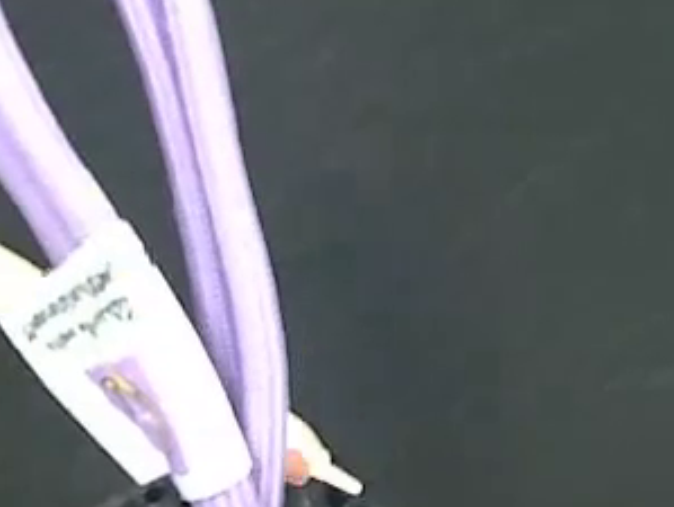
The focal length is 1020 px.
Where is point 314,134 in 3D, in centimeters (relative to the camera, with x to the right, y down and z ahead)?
(-0.6, -3.3, 28.4)

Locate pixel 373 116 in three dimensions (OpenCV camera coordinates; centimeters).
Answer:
(1.0, -3.8, 29.1)

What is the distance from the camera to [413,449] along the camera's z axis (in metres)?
0.28

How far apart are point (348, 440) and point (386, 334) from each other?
0.102 ft

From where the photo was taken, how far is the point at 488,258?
0.968 feet

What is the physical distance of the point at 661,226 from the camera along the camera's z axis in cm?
31.6

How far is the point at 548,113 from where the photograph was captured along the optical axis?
0.31m

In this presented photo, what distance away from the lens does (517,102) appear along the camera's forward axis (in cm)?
30.7

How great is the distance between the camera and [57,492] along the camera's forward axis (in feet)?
0.81

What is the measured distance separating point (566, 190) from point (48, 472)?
0.17 metres

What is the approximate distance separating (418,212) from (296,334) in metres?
0.05

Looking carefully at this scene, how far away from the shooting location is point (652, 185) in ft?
1.04

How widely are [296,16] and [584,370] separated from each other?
131 millimetres

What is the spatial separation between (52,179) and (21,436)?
15.2 centimetres

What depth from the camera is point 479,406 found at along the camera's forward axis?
28.5cm

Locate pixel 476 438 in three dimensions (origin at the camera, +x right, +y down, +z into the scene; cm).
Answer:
(3.9, 5.2, 28.3)

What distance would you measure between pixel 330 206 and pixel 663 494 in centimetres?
13.1

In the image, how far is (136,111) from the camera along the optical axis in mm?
269
